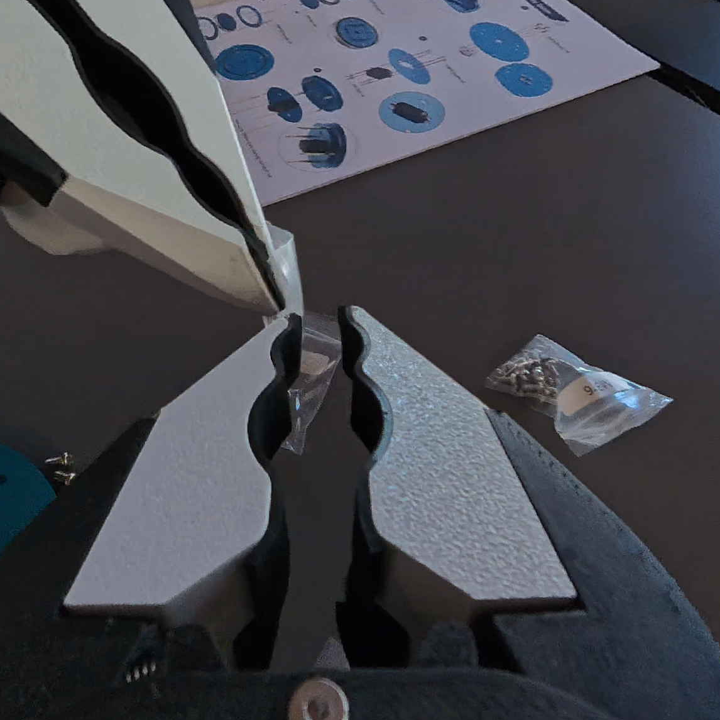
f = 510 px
The range from the camera to pixel (x=714, y=73) is 0.341 meters.
The depth of pixel (x=283, y=283) is 0.147 meters.
Along the optical axis, pixel (x=460, y=145) lies beyond pixel (x=110, y=22) by 0.184 meters.
The camera sees pixel (x=511, y=80) at a depth of 0.332 meters.
